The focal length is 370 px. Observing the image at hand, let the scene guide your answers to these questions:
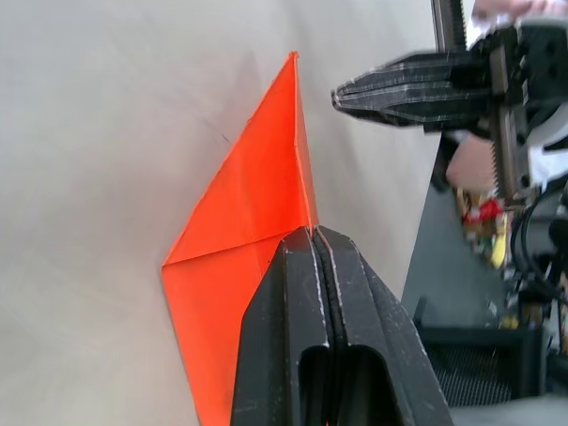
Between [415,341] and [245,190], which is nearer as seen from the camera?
[415,341]

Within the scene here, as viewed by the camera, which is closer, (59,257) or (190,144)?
(59,257)

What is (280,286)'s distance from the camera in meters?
0.07

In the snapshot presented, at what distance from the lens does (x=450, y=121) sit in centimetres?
16.5

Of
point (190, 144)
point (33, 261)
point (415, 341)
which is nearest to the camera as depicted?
point (415, 341)

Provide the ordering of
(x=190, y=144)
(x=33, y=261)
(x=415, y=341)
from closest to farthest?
(x=415, y=341) → (x=33, y=261) → (x=190, y=144)

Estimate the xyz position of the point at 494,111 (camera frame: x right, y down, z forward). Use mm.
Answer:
(94, -45, 164)

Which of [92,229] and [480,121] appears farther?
[480,121]

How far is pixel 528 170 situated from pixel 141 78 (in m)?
0.17

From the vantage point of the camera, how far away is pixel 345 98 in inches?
5.92

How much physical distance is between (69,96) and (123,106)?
0.02 metres

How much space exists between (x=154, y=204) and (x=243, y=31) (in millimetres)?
101

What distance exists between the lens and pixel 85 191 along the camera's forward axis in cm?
11.4

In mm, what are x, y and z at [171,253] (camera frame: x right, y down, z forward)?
(-39, 14, 127)

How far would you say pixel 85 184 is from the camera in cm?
11.4

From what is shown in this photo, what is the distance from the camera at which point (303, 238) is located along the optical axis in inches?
3.28

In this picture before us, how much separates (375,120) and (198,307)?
106 mm

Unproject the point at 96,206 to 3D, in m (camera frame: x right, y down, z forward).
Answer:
(-0.059, -0.002, 0.115)

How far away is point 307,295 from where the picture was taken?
0.06 m

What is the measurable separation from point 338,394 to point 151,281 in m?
0.09

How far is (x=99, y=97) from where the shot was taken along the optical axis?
12.2 centimetres

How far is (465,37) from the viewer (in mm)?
180
